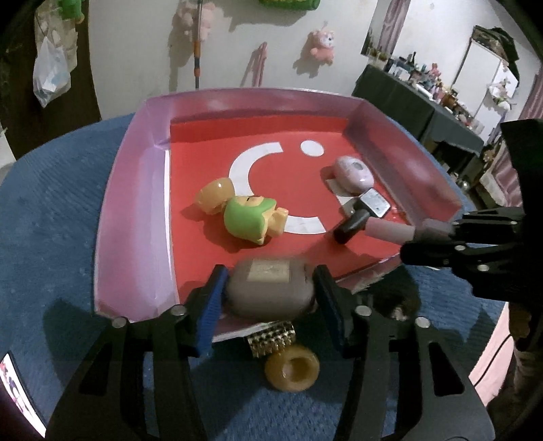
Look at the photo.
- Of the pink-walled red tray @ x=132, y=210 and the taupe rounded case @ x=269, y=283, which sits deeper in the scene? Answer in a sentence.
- Of the pink-walled red tray @ x=132, y=210 and the taupe rounded case @ x=269, y=283, the camera is farther from the pink-walled red tray.
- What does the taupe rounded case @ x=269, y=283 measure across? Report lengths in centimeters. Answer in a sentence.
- The span of the taupe rounded case @ x=269, y=283 from edge to edge is 4.5 cm.
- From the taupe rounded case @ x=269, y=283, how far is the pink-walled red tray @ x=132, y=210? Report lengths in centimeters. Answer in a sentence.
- From the taupe rounded case @ x=269, y=283 to the pink-walled red tray @ x=132, y=210 it is 11.6 cm.
